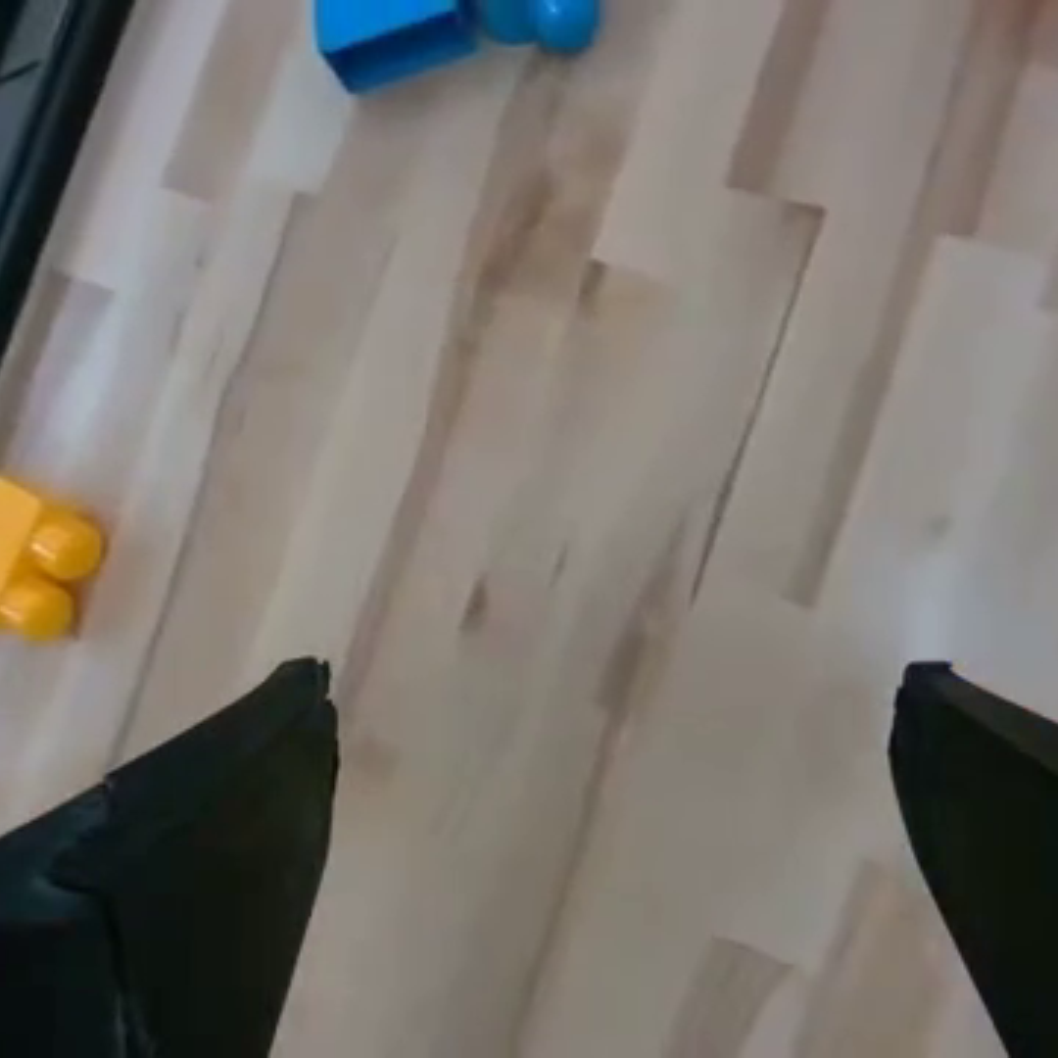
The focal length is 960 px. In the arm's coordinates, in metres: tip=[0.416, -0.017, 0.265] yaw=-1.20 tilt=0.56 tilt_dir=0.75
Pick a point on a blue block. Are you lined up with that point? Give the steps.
Blue block: at (415, 45)
Going straight down, the gripper lands at: (716, 700)
Gap right in the picture ~ -0.119 m
Gap up in the picture ~ 0.282 m
Picture right, in the arm's axes = (cos(yaw), sin(yaw)) = (cos(-1.20), sin(-1.20)) = (0.362, -0.932)
Picture up, in the arm's axes = (-sin(yaw), cos(yaw)) = (0.932, 0.362)
Move = gap right * picture right + gap up * picture up = -0.119 * (0.362, -0.932) + 0.282 * (0.932, 0.362) = (0.220, 0.213) m
Target = tip + move = (0.416, -0.017) + (0.220, 0.213) = (0.636, 0.196) m
Length of the move = sqrt(0.220**2 + 0.213**2) = 0.306 m
Lined up (within 0.02 m)? 0.306 >= 0.02, so no
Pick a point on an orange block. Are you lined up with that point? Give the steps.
Orange block: at (24, 548)
Going straight down, the gripper lands at: (716, 700)
Gap right in the picture ~ -0.298 m
Gap up in the picture ~ 0.065 m
Picture right, in the arm's axes = (cos(yaw), sin(yaw)) = (cos(-1.20), sin(-1.20)) = (0.362, -0.932)
Picture up, in the arm's axes = (-sin(yaw), cos(yaw)) = (0.932, 0.362)
Move = gap right * picture right + gap up * picture up = -0.298 * (0.362, -0.932) + 0.065 * (0.932, 0.362) = (-0.047, 0.301) m
Target = tip + move = (0.416, -0.017) + (-0.047, 0.301) = (0.369, 0.284) m
Length of the move = sqrt((-0.047)**2 + 0.301**2) = 0.305 m
Lined up (within 0.02 m)? 0.305 >= 0.02, so no
